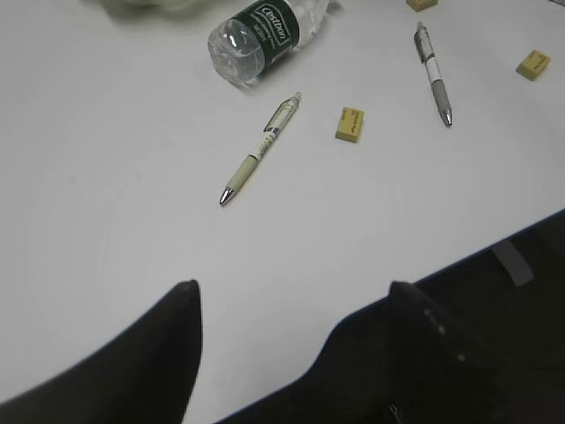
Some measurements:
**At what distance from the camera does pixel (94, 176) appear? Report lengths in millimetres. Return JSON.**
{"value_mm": 391}

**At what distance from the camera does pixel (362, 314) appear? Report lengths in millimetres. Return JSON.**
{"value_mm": 345}

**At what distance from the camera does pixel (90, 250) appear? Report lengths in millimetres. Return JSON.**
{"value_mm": 356}

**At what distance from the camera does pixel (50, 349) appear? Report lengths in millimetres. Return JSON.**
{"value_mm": 319}

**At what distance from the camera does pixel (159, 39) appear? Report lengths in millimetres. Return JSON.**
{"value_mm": 479}

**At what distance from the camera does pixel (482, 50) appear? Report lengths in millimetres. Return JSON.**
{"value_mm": 484}

